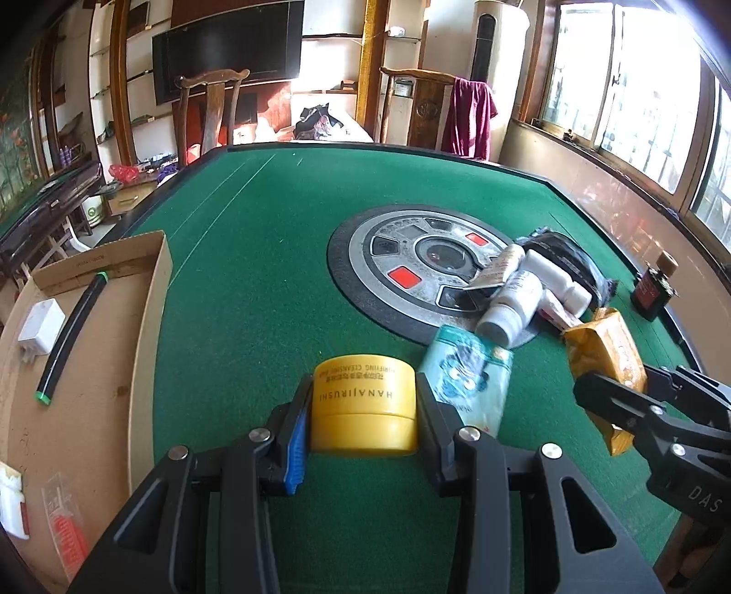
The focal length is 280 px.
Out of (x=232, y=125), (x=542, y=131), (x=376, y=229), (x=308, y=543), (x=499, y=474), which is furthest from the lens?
(x=542, y=131)

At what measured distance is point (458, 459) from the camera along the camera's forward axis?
0.070m

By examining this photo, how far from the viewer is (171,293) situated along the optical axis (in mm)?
203

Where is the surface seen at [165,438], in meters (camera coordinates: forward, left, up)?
(0.123, 0.118, -0.078)

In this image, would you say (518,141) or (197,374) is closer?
(197,374)

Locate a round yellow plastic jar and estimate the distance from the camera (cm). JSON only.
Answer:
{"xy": [363, 402], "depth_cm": 8.5}

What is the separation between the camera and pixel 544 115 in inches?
50.95

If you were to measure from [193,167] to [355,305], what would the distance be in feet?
1.632

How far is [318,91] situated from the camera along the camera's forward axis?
1.596 metres

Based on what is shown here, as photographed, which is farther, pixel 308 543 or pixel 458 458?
pixel 308 543

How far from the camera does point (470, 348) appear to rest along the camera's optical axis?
0.165m

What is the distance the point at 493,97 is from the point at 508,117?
778 millimetres

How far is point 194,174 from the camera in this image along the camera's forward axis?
1.341ft

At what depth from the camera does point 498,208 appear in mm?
378

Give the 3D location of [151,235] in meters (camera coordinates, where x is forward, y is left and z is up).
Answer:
(0.191, 0.190, 0.065)

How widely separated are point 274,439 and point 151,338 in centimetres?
14.3

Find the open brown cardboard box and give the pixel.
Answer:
[92,329]

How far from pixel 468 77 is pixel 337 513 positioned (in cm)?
208.5

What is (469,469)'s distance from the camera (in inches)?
2.52
